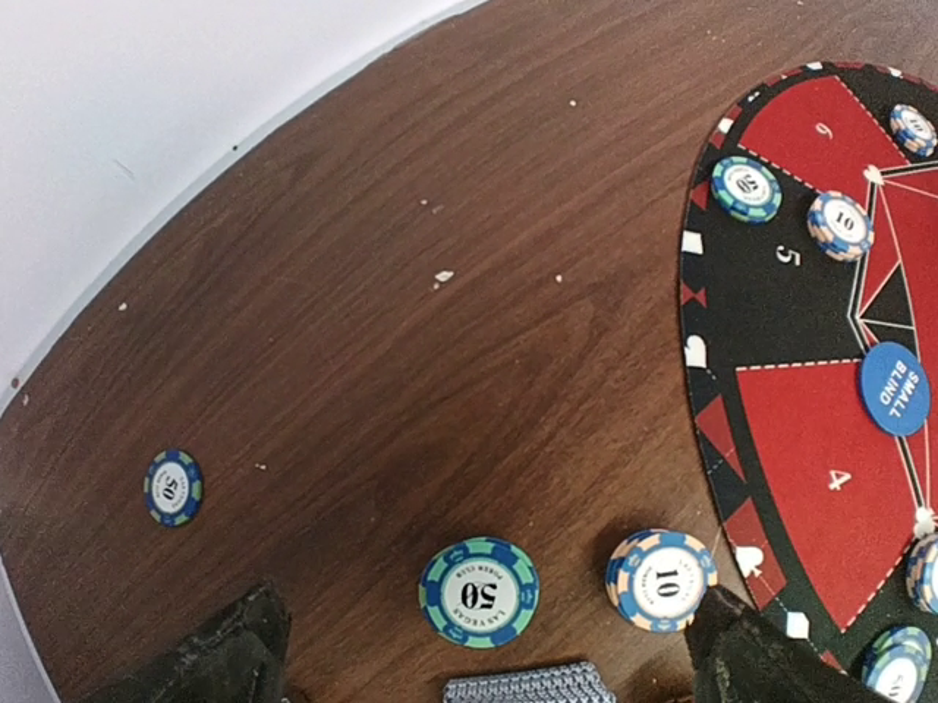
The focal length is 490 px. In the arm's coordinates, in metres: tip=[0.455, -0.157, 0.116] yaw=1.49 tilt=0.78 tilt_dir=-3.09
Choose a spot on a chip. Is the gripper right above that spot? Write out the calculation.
Chip: at (479, 586)
Going straight down, the gripper lands at: (512, 587)
Gap right in the picture ≈ -0.011 m
Gap up in the picture ≈ 0.000 m
Picture right, in the arm's axes = (cos(yaw), sin(yaw)) = (cos(1.49), sin(1.49)) = (0.081, 0.997)
Picture up, in the arm's axes = (-sin(yaw), cos(yaw)) = (-0.997, 0.081)
Move = gap right × picture right + gap up × picture up = -0.011 × (0.081, 0.997) + 0.000 × (-0.997, 0.081) = (-0.001, -0.011) m
New position = tip + move = (0.455, -0.157) + (-0.001, -0.011) = (0.454, -0.168) m
Distance to move = √((-0.001)² + (-0.011)²) = 0.011 m
Lined up (within 0.02 m)? 0.011 < 0.02, so yes
